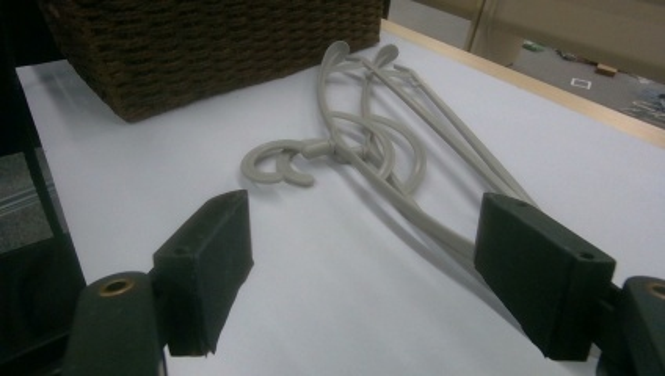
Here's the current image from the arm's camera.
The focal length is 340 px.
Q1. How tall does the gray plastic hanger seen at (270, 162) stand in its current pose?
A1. 2.0 centimeters

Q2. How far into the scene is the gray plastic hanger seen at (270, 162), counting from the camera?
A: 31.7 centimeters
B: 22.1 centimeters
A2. A

